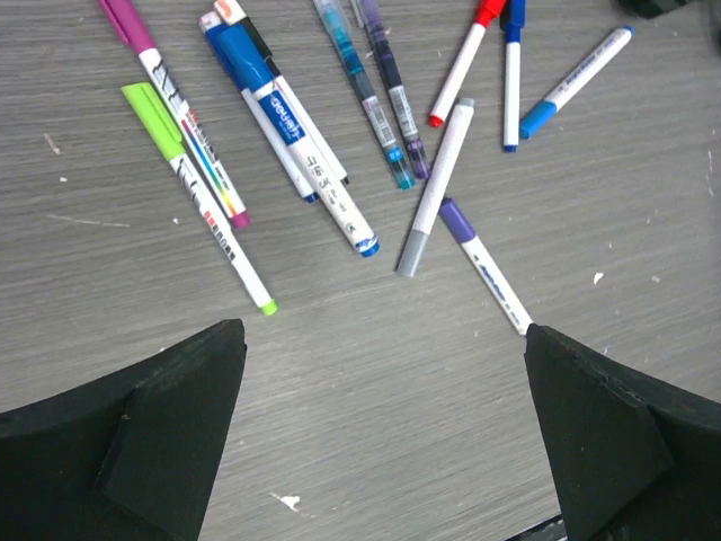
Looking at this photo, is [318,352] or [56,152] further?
[318,352]

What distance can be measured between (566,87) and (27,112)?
32.4 cm

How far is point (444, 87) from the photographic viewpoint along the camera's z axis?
1.011 ft

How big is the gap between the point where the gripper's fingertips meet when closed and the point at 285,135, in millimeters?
155

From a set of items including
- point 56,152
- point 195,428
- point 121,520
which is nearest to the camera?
point 121,520

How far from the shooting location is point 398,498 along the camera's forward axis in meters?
0.340

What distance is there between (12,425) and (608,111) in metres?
0.400

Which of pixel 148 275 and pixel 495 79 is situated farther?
pixel 495 79

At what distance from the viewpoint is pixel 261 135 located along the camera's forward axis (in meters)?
0.282

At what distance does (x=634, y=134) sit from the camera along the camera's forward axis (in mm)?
369

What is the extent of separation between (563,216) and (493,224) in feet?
0.204

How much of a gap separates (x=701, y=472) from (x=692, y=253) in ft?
1.391

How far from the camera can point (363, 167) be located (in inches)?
11.92

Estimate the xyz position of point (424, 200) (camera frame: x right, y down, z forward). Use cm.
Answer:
(4.1, -4.5, 31.2)

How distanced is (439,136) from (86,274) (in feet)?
0.726

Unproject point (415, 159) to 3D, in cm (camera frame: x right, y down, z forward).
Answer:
(3.5, -7.0, 30.6)

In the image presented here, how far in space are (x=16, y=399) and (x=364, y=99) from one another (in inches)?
9.76

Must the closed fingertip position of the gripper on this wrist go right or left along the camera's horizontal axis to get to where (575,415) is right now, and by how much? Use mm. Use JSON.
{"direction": "right", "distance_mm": 41}

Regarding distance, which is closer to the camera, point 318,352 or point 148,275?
point 148,275

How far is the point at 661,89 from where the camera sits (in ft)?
1.223

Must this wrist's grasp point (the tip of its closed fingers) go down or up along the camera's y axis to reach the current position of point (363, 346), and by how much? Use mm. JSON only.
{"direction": "down", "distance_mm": 31}

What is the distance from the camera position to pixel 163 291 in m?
0.276

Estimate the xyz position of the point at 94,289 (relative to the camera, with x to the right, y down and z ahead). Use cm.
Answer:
(-14.0, 1.0, 26.5)

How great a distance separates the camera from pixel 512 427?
1.194 feet

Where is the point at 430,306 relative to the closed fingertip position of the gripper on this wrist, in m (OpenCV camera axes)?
(0.041, 0.005, 0.180)

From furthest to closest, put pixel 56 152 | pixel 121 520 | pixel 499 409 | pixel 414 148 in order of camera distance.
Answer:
pixel 499 409
pixel 414 148
pixel 56 152
pixel 121 520

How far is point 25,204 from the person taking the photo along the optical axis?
25.1cm
